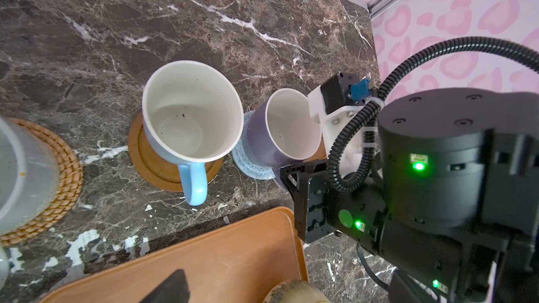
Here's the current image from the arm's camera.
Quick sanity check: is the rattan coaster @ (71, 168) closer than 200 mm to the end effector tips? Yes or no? No.
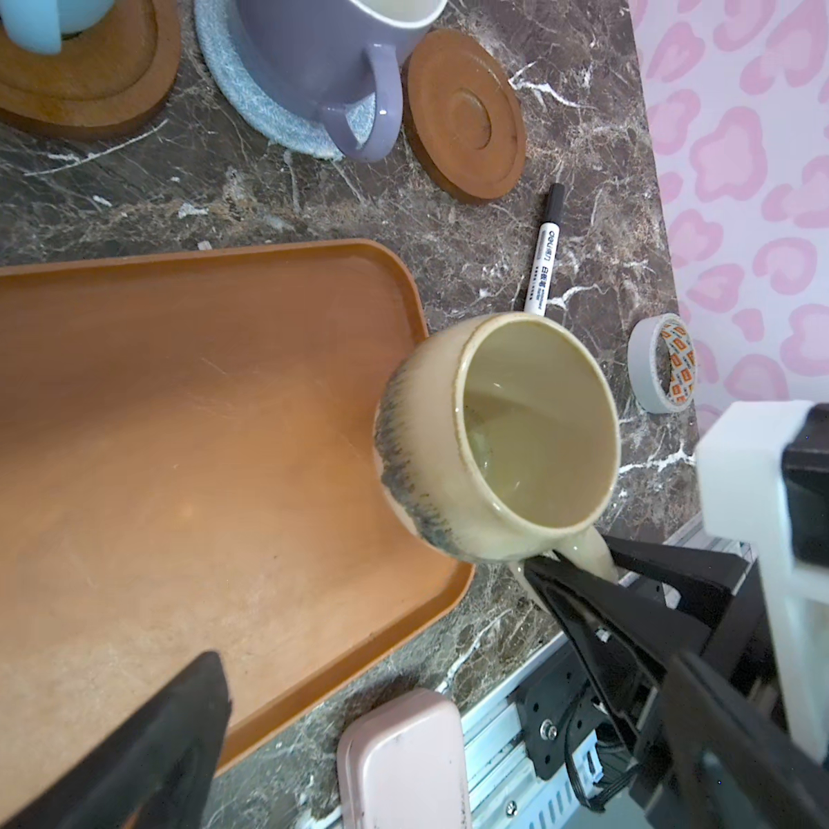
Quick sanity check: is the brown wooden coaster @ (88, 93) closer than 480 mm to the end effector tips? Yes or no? Yes.
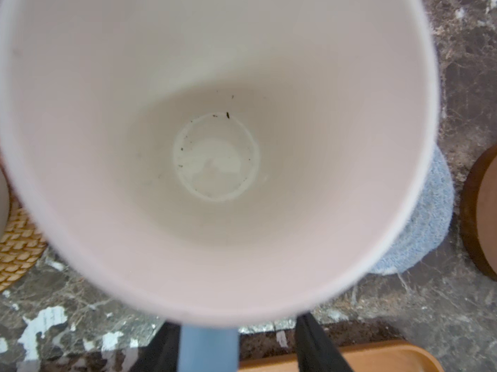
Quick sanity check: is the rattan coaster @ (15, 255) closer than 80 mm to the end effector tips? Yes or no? No.
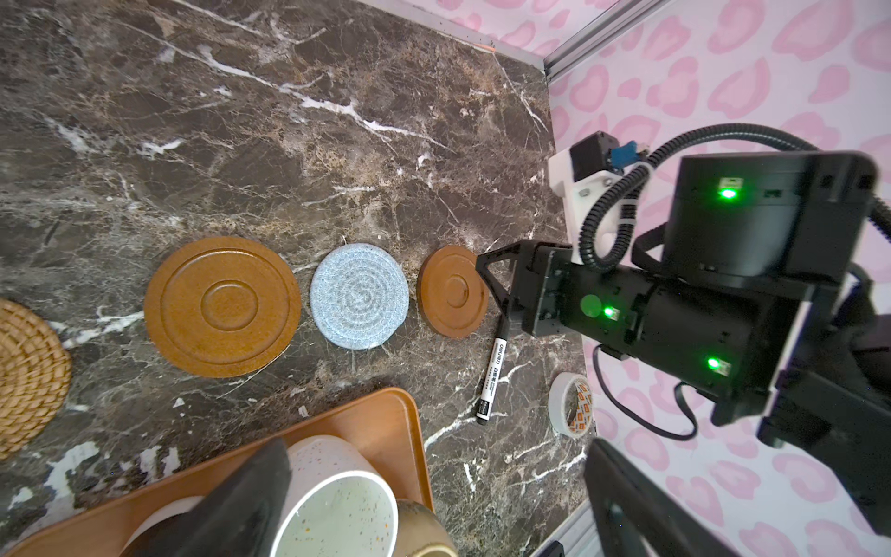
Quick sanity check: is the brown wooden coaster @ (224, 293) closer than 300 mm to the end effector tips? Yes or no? Yes.
